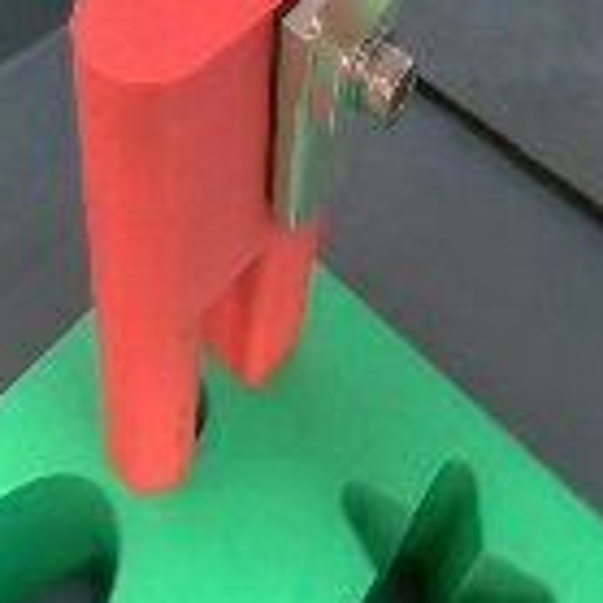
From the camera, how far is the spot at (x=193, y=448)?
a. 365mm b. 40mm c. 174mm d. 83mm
c
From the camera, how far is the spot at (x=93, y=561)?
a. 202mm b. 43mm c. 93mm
a
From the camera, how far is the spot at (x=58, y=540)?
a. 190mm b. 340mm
a
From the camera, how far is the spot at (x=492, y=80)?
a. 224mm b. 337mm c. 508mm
b
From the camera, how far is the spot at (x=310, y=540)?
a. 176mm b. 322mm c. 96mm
a
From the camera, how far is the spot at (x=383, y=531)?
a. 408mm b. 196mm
b
